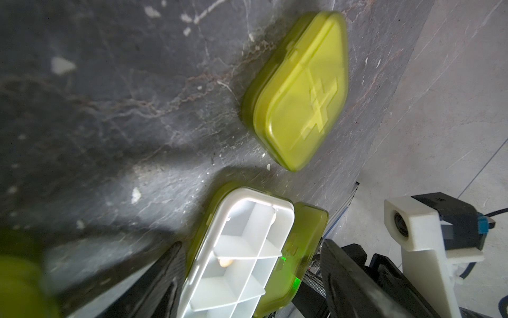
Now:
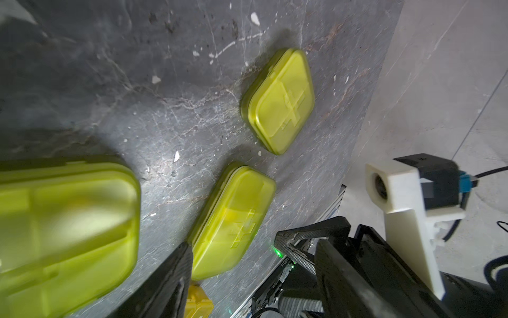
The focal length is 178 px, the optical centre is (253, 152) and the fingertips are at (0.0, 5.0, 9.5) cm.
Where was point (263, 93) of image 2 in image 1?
[278, 87]
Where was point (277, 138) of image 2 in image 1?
[296, 151]
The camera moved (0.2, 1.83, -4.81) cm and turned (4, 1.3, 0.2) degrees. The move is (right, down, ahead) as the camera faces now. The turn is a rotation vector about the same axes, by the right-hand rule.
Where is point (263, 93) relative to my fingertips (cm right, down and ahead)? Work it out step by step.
Same point in image 1: (278, 87)
Lens distortion: small
Without the rotation = (278, 87) rotated by (-4, -1.3, -0.2) degrees = (273, 101)
Disparity in x = 273 − 263 = 10 px
Pixels from centre = 273 − 253 = 20 px
Depth = (focal length × move right − pixels from centre × move ahead) / disparity = (178 × 0.2 − 20 × (-4.81)) / 10 = (35.6 − (-96.2)) / 10 = 131.8 / 10 = 13.2 cm
Right of the camera ≈ 0.7 cm
Down from the camera ≈ -4.1 cm
Offset = (right, down, depth) − fingertips = (0.7, -4.1, 13.2) − (0.0, 5.0, 9.5) = (0.7, -9.1, 3.7) cm
Would closing now pinch that exact spot? no
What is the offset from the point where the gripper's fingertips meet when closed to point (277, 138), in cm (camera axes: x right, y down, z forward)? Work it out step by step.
Same point in image 1: (296, 151)
Lens distortion: small
Without the rotation = (296, 151) rotated by (-4, -1.3, -0.2) degrees = (292, 163)
Disparity in y = 163 − 138 = 25 px
Pixels from centre = 163 − 152 = 11 px
Depth = (focal length × move down − pixels from centre × move ahead) / disparity = (178 × 1.83 − 11 × (-4.81)) / 25 = (325.74 − (-52.91)) / 25 = 378.65 / 25 = 15.1 cm
Right of the camera = (x − centre x) × depth / focal length = (277 − 253) × 15.1 / 178 = 2.0 cm
Down from the camera = (y − centre y) × depth / focal length = (138 − 152) × 15.1 / 178 = -1.2 cm
Offset = (right, down, depth) − fingertips = (2.0, -1.2, 15.1) − (0.0, 5.0, 9.5) = (2.0, -6.2, 5.6) cm
Would closing now pinch that exact spot? no
